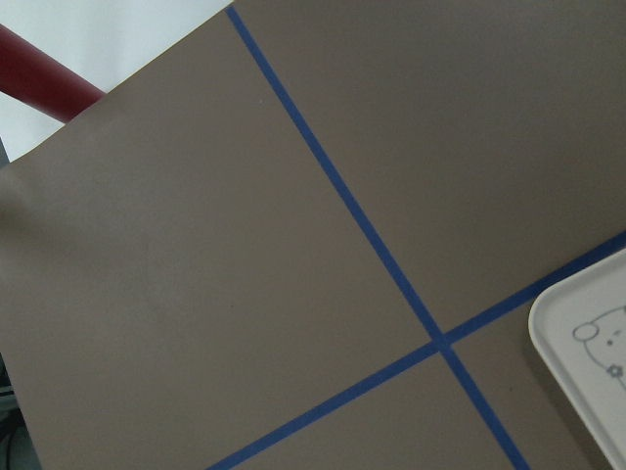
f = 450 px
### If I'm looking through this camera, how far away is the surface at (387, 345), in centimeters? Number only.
36.8

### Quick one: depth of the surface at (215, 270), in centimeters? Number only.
41.8

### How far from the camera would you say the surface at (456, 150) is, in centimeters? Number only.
37.3

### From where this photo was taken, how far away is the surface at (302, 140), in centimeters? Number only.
41.1

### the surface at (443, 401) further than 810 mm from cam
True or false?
False.

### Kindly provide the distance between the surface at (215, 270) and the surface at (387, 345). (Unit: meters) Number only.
0.168

